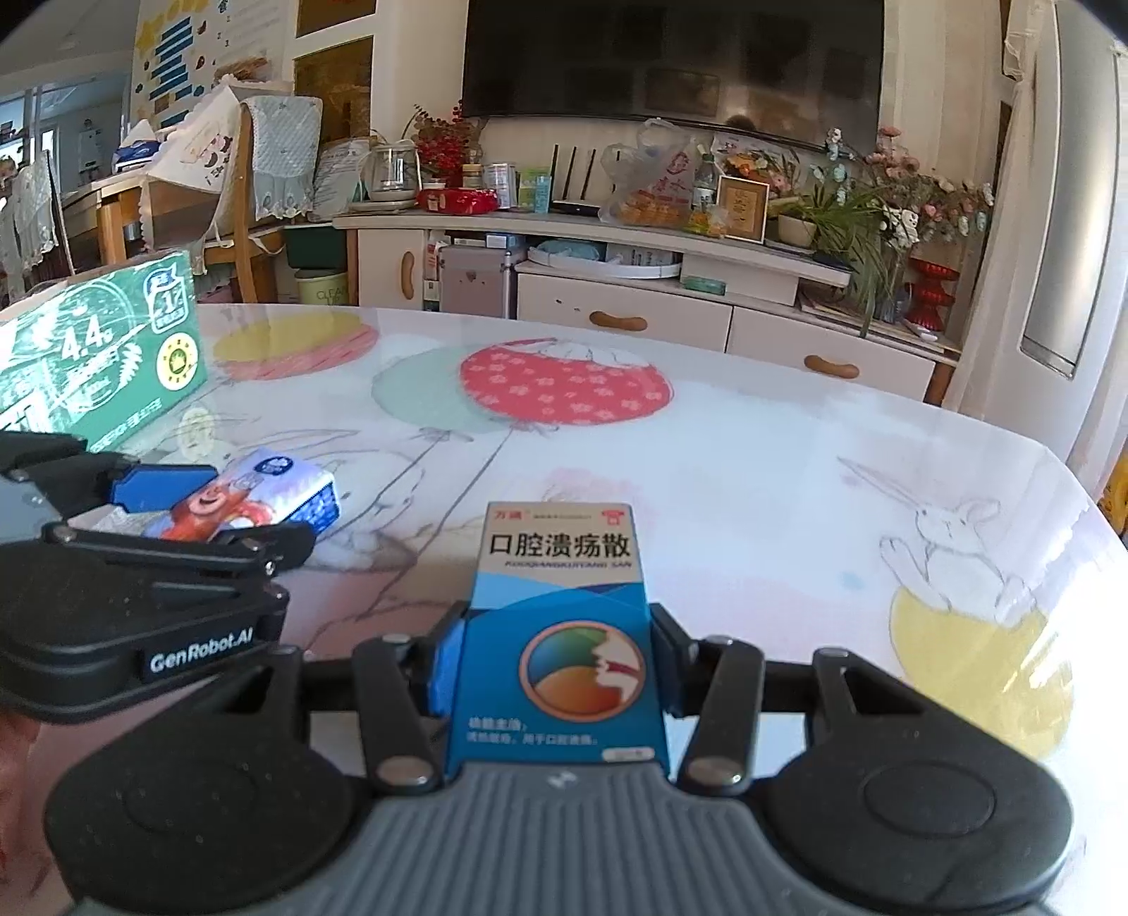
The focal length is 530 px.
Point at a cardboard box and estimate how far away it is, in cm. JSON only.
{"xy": [558, 682], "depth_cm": 10.1}
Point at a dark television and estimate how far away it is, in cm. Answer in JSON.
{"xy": [734, 71], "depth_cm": 97.5}
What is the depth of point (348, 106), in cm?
130.9
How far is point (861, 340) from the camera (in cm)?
103.3
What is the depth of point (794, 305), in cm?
109.0
